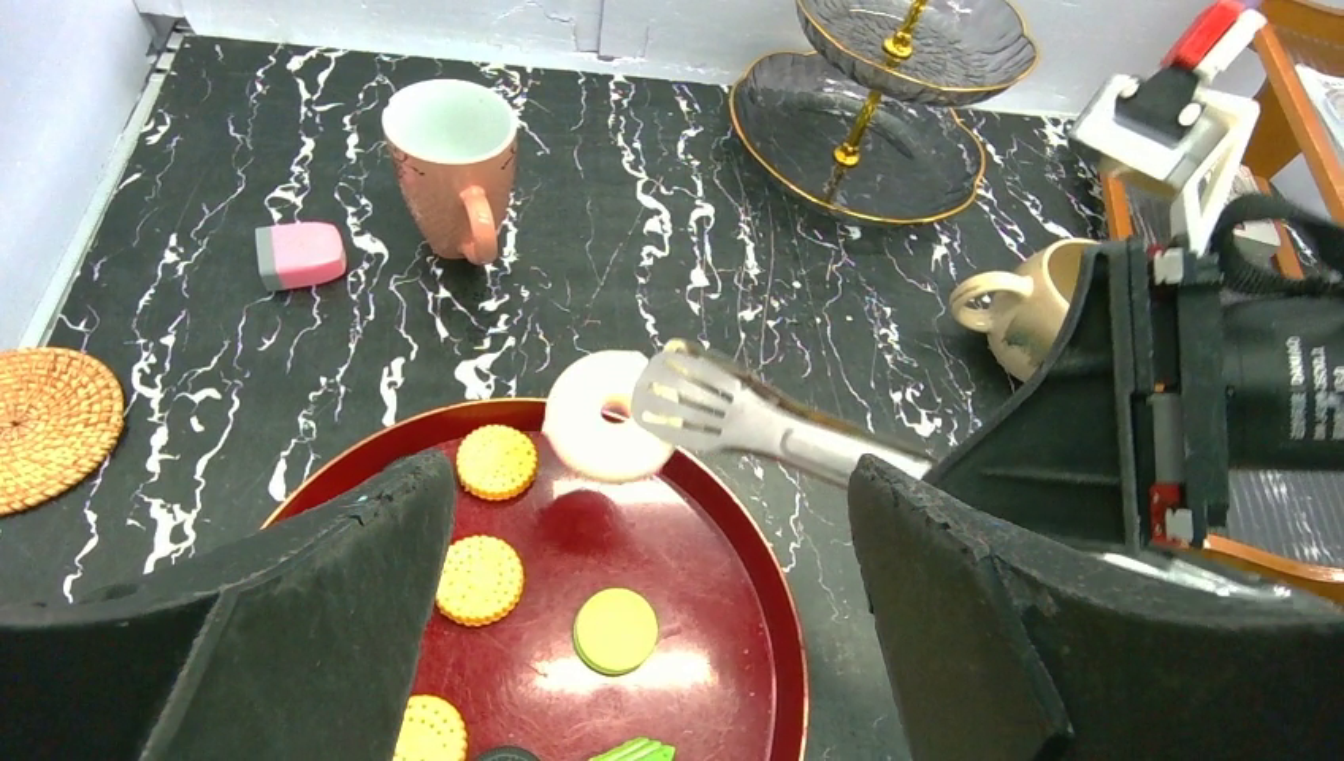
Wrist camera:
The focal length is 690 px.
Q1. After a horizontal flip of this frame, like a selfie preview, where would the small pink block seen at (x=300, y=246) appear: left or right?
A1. right

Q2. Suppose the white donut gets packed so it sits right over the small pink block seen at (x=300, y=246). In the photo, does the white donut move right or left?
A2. left

